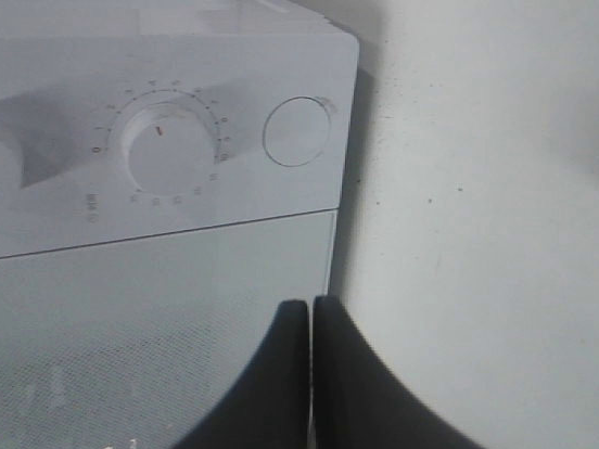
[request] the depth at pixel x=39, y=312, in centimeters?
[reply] 25.7
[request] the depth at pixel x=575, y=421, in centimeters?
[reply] 16.5
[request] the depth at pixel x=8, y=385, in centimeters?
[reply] 27.2
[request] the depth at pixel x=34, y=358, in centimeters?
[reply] 26.9
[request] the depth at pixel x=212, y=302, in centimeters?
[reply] 28.7
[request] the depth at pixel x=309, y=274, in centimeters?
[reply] 29.9
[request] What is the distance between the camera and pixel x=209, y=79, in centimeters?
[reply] 22.3
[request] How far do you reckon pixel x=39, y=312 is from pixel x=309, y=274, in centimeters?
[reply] 13.4
